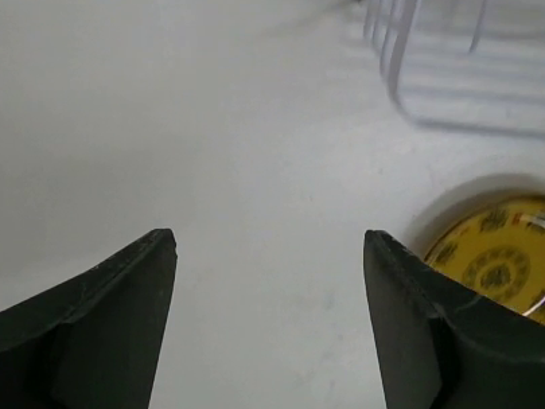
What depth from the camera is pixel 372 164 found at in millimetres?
335

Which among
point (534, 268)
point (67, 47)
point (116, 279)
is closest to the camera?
point (116, 279)

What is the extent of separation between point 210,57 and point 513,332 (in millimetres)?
246

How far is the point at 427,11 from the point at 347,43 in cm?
4.9

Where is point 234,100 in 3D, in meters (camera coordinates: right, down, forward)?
(-0.022, -0.060, 0.302)

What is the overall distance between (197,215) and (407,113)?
14.5 cm

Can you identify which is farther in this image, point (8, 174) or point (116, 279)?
point (8, 174)

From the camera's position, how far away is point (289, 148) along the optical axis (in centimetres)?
32.1

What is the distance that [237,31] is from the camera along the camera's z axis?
284 millimetres

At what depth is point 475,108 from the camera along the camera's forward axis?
32.7cm

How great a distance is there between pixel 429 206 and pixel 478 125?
62 millimetres

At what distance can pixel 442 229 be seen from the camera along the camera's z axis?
1.204 feet

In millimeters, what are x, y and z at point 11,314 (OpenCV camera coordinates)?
(-44, 19, 91)

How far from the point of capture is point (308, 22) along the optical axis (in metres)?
0.287

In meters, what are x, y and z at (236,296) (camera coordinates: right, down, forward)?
(-0.025, 0.063, 0.367)

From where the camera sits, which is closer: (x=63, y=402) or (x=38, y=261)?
(x=63, y=402)

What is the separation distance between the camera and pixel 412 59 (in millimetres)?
305

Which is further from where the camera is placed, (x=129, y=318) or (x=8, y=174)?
(x=8, y=174)

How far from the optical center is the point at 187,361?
388mm

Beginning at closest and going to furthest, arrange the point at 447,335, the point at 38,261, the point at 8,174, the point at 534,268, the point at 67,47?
1. the point at 447,335
2. the point at 67,47
3. the point at 8,174
4. the point at 38,261
5. the point at 534,268

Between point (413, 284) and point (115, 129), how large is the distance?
0.785ft

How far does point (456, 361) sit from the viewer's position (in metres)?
0.068

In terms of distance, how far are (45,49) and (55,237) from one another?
4.53 inches
